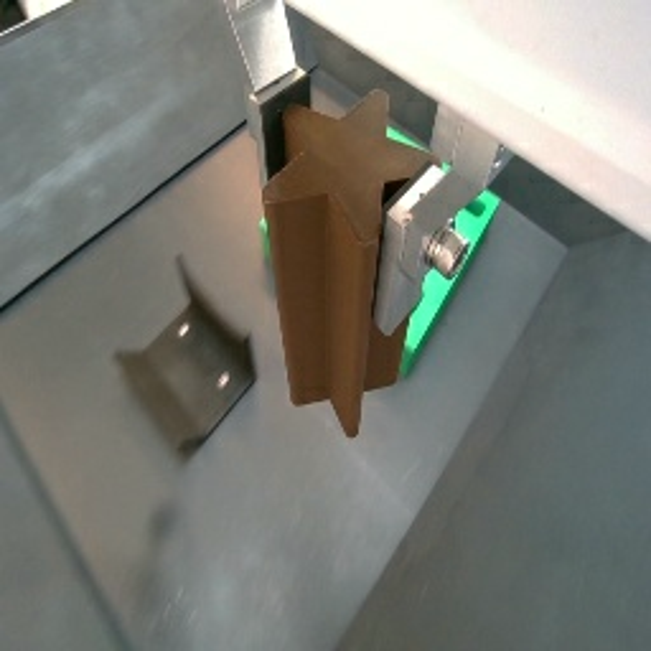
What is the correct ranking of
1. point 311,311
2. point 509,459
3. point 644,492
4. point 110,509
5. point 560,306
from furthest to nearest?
point 560,306 → point 110,509 → point 509,459 → point 644,492 → point 311,311

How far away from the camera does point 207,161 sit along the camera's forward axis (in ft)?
2.083

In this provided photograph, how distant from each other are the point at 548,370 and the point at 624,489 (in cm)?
14.5

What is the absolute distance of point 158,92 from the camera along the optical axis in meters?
0.600

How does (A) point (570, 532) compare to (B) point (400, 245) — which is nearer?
(B) point (400, 245)

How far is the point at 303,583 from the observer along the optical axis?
1.262 feet

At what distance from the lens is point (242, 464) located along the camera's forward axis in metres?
0.433

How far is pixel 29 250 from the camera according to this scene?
1.708 feet

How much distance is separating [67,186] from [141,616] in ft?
1.406

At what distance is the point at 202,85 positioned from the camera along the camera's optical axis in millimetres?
634

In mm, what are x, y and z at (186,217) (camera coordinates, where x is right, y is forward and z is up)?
(-193, 583, 119)

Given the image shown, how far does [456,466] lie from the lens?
0.417 m

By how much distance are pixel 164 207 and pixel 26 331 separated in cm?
21.8

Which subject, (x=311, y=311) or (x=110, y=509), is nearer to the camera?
(x=311, y=311)

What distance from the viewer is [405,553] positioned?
382mm

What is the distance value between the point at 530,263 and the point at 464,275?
100 mm

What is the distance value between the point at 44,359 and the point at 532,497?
54.7 centimetres

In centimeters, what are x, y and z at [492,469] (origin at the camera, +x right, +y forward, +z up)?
(17.1, 38.7, -10.6)

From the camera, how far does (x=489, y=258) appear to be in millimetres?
560

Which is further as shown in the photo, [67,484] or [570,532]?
[67,484]

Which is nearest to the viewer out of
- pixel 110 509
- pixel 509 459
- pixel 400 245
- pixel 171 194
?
pixel 400 245

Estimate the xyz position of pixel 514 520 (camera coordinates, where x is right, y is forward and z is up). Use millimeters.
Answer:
(168, 335, -125)

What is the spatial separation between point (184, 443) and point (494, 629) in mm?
303
